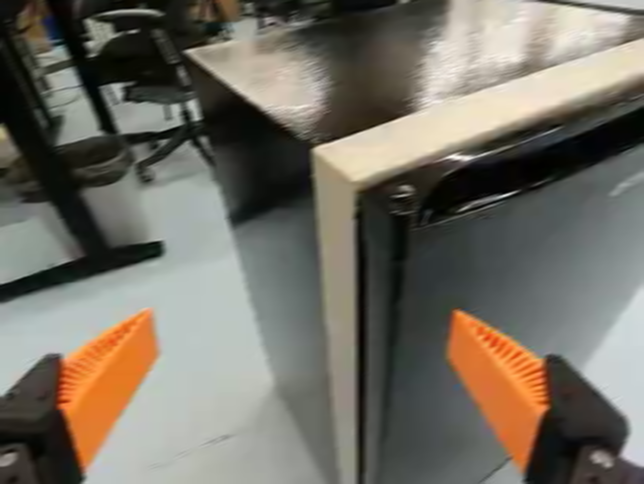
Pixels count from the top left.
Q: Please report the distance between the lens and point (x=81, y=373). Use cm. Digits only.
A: 13.0
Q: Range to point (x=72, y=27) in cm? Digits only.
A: 168.6
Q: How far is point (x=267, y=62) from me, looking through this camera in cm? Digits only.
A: 38.2
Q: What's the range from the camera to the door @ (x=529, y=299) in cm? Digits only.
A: 32.6
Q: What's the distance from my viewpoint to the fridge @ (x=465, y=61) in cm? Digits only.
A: 34.7
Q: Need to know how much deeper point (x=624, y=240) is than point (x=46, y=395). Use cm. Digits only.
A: 25.9
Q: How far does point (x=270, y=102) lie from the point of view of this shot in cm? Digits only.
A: 30.4
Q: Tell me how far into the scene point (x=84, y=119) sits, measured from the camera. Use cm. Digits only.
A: 248.9
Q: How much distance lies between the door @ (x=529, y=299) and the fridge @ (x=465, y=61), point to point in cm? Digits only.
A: 21.8
